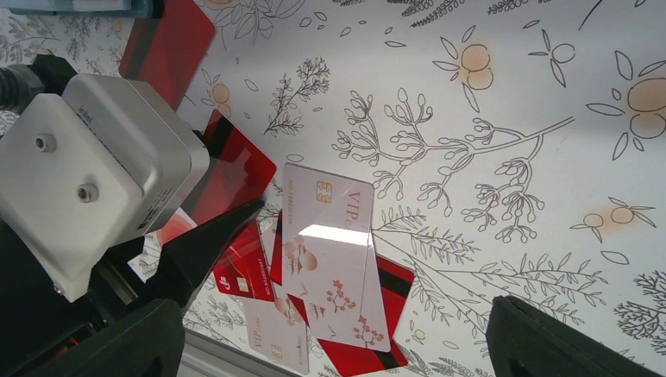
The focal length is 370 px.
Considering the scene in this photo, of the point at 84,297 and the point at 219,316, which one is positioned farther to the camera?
the point at 219,316

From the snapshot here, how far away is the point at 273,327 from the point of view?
0.264 metres

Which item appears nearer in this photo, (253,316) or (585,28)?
(585,28)

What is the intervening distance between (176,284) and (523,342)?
136 mm

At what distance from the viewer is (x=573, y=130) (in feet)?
0.442

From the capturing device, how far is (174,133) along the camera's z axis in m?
0.124

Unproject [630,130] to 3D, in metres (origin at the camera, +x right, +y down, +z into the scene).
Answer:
(0.102, -0.020, 0.126)

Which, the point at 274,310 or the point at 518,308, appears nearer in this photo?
the point at 518,308

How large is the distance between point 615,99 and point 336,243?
13.9 cm

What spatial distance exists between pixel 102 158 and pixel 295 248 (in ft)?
0.432

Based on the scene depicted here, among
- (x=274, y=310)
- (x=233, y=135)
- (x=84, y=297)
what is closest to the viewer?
(x=84, y=297)

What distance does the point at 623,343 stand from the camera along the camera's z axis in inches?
5.98

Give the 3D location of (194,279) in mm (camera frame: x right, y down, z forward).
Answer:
(-60, 39, 161)

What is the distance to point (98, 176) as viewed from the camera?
0.108 m

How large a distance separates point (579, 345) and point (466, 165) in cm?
10.1

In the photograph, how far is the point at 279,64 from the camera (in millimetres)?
186

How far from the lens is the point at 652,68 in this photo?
11.8cm

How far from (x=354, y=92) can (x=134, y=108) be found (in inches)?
3.71

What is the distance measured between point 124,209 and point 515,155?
0.466 ft

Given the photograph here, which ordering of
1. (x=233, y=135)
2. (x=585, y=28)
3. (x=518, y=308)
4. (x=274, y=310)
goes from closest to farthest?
(x=518, y=308) → (x=585, y=28) → (x=233, y=135) → (x=274, y=310)

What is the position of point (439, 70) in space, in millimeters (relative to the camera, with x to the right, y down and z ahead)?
(43, -48, 150)

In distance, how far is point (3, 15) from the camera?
0.297 m

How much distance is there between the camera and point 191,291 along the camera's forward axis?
0.159 m
